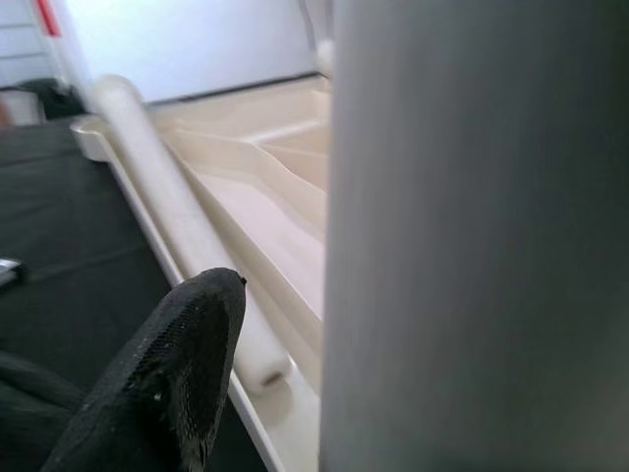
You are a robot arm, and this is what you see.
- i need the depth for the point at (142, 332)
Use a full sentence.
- In camera coordinates, the point at (142, 332) has a depth of 7.2 centimetres.
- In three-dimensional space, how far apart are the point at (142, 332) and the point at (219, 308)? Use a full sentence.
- The direct distance between the point at (142, 332) and the point at (219, 308) works out to 1.6 centimetres.
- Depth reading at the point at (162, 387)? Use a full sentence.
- The depth of the point at (162, 387) is 6.3 centimetres.
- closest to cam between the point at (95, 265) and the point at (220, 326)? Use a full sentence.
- Out of the point at (95, 265) and the point at (220, 326), closest to the camera is the point at (220, 326).
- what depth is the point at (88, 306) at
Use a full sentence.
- The camera's distance to the point at (88, 306) comes out to 29.4 centimetres.
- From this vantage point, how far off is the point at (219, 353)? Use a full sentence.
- The range from the camera to the point at (219, 353) is 8.1 centimetres.
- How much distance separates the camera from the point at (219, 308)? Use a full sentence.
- From the viewpoint of this photo, the point at (219, 308) is 8.3 centimetres away.
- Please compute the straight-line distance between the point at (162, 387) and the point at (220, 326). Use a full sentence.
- In the real scene, the point at (162, 387) and the point at (220, 326) are separated by 2.0 centimetres, point to point.
